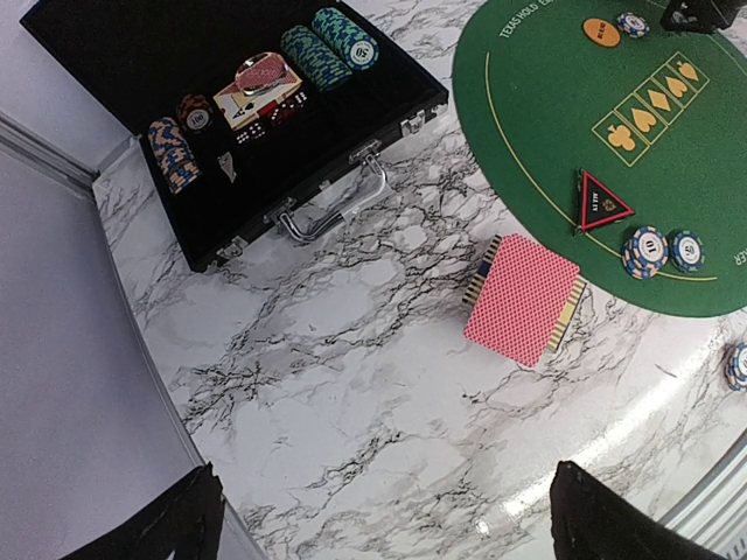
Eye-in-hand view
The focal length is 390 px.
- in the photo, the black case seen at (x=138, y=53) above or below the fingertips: Above
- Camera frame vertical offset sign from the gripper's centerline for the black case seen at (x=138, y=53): Up
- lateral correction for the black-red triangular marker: Right
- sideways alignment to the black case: Left by 9.8 inches
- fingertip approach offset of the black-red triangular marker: 10.1 inches
